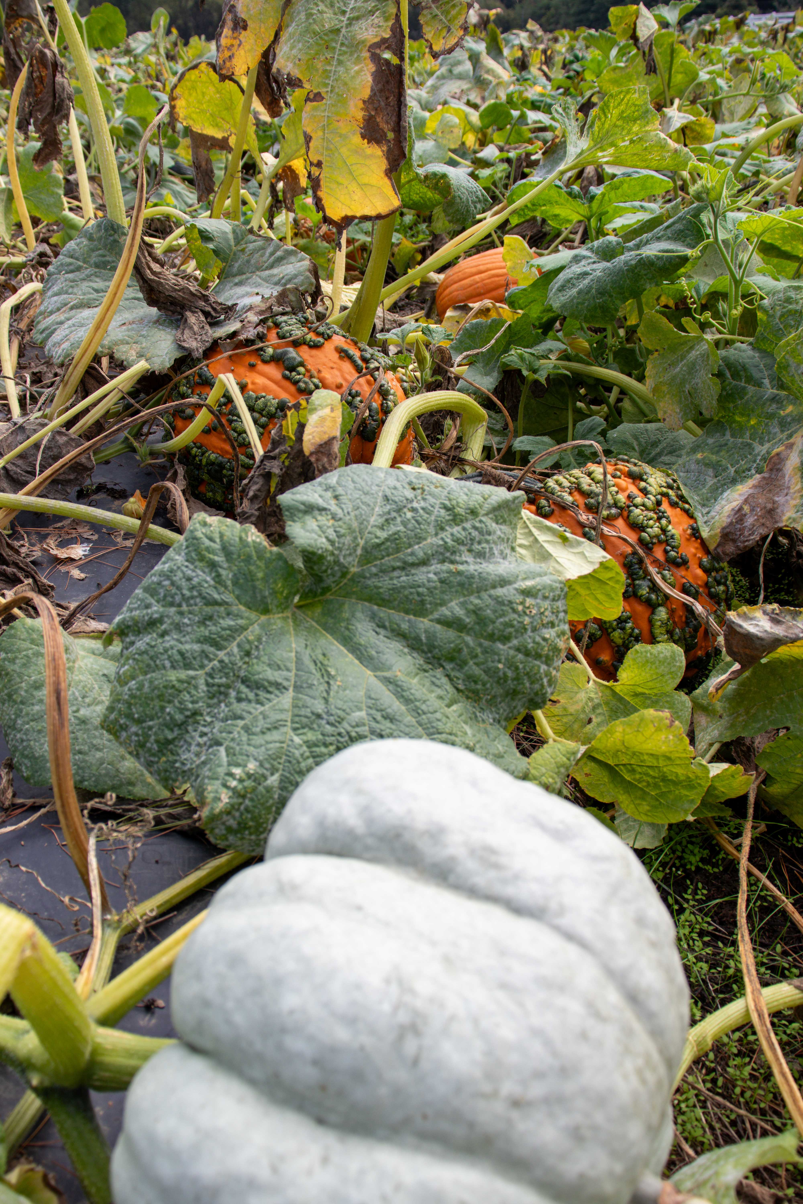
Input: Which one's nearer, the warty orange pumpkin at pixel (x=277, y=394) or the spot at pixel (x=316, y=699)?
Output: the spot at pixel (x=316, y=699)
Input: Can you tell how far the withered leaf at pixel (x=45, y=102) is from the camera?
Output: 1.013m
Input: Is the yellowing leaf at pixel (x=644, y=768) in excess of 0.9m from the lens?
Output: no
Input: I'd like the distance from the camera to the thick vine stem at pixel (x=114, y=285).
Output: 0.900m
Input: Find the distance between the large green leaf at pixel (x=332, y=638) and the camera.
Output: 0.640m
